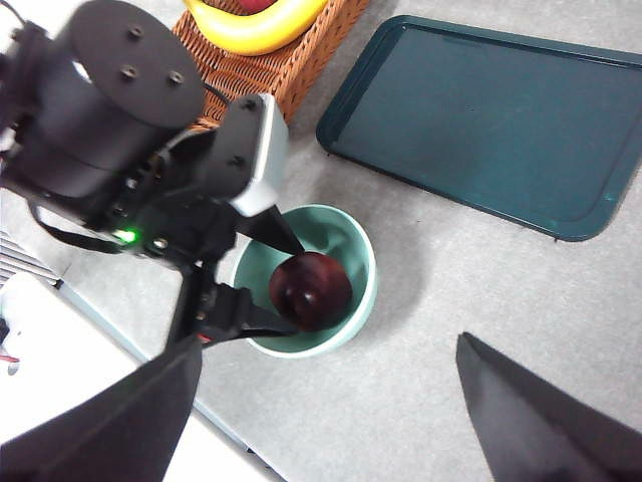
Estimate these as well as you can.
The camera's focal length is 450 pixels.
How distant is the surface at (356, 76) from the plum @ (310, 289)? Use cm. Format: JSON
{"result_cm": 24.2}
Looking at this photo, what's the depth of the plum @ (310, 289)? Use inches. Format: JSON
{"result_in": 12.8}
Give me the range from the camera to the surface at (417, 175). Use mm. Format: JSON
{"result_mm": 389}
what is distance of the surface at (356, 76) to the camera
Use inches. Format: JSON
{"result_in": 17.9}
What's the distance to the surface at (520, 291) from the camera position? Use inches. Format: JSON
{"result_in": 12.9}
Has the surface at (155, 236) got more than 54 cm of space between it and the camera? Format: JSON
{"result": false}
